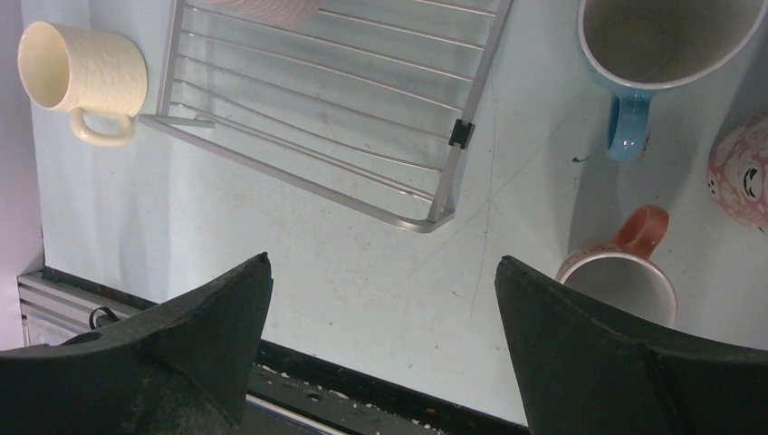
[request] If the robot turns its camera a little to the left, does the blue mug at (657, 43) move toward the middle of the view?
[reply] No.
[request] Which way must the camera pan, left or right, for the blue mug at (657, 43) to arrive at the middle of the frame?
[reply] Right.
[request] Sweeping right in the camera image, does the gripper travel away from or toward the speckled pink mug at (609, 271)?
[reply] Toward.
